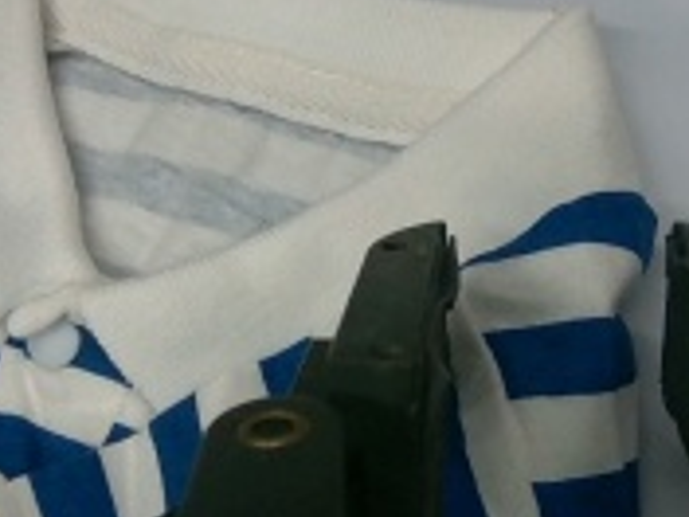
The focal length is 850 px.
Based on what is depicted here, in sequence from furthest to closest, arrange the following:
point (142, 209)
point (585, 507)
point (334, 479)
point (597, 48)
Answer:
1. point (142, 209)
2. point (597, 48)
3. point (585, 507)
4. point (334, 479)

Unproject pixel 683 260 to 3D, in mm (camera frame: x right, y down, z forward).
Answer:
(36, 0, 87)

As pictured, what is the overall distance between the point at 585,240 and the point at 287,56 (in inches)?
2.92

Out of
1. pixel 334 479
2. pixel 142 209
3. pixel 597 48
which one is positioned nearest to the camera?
pixel 334 479

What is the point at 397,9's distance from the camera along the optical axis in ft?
0.463

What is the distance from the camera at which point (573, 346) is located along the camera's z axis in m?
0.084

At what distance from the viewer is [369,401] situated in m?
0.069

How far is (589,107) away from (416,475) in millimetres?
68

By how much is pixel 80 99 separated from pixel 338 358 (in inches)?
4.07

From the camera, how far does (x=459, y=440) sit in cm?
9.2

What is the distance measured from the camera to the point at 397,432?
68 millimetres

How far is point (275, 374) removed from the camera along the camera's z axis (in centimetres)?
10.8

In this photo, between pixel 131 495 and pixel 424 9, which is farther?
pixel 424 9

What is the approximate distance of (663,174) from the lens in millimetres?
125

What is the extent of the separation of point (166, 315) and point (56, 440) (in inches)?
1.04

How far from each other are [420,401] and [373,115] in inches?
3.02

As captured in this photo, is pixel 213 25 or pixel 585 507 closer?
pixel 585 507

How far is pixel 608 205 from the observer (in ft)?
0.298

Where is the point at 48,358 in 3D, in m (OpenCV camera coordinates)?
(-0.044, 0.015, 0.139)

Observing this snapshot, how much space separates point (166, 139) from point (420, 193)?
5.7 cm

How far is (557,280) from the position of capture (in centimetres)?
8.7

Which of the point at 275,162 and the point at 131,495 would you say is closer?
the point at 131,495

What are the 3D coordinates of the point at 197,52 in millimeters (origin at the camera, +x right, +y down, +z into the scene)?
(-24, -35, 151)
